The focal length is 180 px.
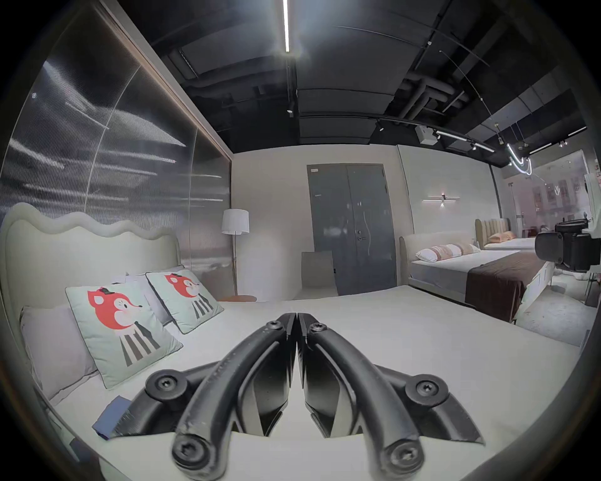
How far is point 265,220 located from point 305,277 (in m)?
1.325

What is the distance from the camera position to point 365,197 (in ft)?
9.624

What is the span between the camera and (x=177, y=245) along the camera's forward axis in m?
1.371

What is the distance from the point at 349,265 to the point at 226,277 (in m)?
1.972

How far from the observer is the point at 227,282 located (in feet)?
8.091

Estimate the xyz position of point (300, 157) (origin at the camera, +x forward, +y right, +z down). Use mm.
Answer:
(2964, -9, -1468)

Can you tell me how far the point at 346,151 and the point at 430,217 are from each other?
2070 mm

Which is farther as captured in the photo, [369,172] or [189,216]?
[369,172]

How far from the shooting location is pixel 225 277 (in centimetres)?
246.3

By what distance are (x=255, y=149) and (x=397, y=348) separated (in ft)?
11.342

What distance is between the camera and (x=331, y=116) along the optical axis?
2198mm

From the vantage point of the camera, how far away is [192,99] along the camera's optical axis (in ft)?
7.070

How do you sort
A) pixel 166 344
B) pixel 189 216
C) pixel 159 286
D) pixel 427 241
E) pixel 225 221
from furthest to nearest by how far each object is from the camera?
pixel 427 241 > pixel 225 221 > pixel 189 216 > pixel 159 286 > pixel 166 344

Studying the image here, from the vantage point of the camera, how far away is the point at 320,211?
2.920 meters

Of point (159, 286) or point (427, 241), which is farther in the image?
point (427, 241)

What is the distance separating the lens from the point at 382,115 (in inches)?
83.26

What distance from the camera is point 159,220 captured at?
121.2cm

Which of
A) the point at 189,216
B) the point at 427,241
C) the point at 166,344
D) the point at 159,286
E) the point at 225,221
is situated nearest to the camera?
the point at 166,344

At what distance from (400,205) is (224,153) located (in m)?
3.283

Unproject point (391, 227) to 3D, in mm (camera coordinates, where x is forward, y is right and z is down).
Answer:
(2910, 1601, -232)

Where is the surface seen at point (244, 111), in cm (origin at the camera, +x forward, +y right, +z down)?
(288.7, -114.8, -261.2)

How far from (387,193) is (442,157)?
196.8cm

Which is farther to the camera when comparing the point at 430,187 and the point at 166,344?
the point at 430,187
